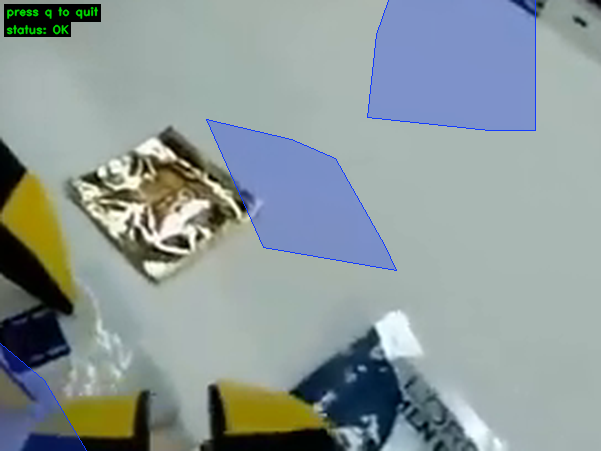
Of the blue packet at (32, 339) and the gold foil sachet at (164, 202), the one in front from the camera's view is the blue packet.
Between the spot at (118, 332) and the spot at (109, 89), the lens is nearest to the spot at (118, 332).
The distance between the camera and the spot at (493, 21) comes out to 63.8 cm.
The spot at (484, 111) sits 36.2 cm from the camera.
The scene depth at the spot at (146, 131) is 21.7 cm.
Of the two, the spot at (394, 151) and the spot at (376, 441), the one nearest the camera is the spot at (376, 441).
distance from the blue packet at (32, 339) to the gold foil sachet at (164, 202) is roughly 8.3 cm
